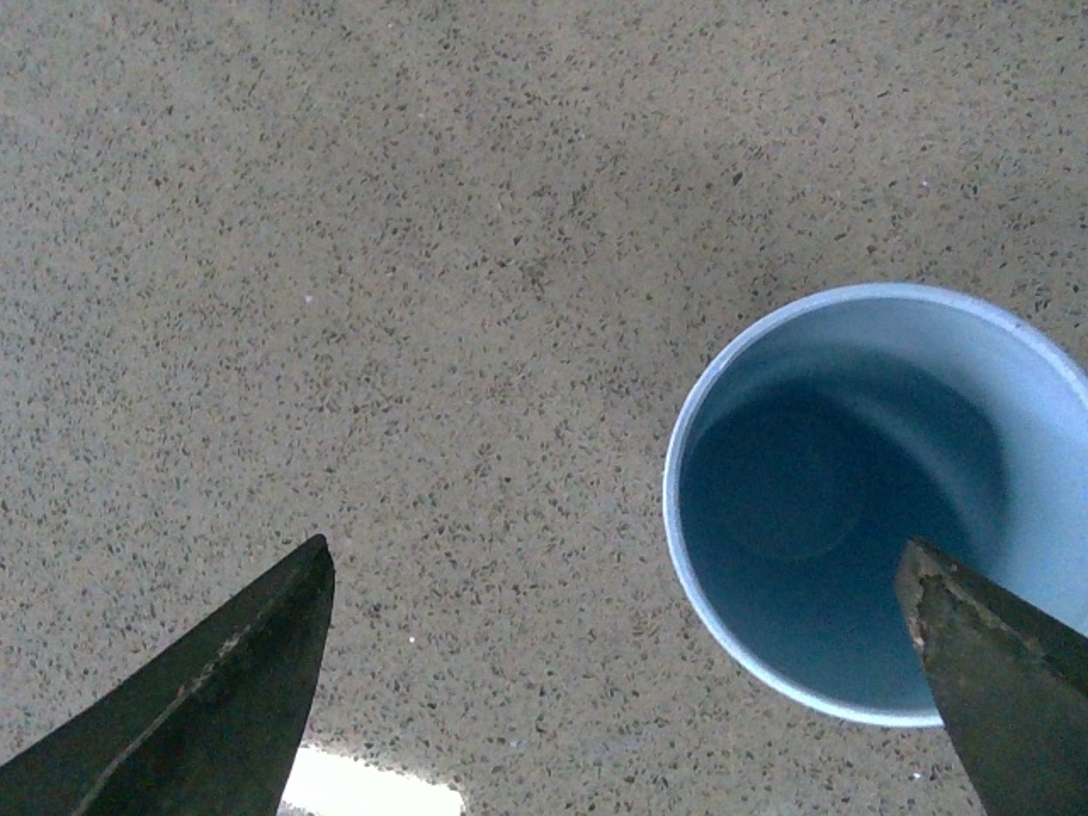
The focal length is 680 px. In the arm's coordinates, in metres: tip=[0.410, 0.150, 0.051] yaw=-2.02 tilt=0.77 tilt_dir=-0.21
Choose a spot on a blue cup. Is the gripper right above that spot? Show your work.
Blue cup: at (878, 415)
Going straight down, the gripper lands at: (647, 567)
Gap right in the image ≈ 0.069 m
Gap up in the image ≈ 0.044 m
Image right, in the arm's axes = (cos(yaw), sin(yaw)) = (cos(-2.02), sin(-2.02)) = (-0.434, -0.901)
Image up, in the arm's axes = (-sin(yaw), cos(yaw)) = (0.901, -0.434)
Move = gap right * image right + gap up * image up = 0.069 * (-0.434, -0.901) + 0.044 * (0.901, -0.434) = (0.010, -0.081) m
Target = tip + move = (0.410, 0.150) + (0.010, -0.081) = (0.420, 0.069) m
Distance to move = sqrt(0.010^2 + (-0.081)^2) = 0.082 m
Lined up (within 0.02 m)? 0.082 >= 0.02, so no
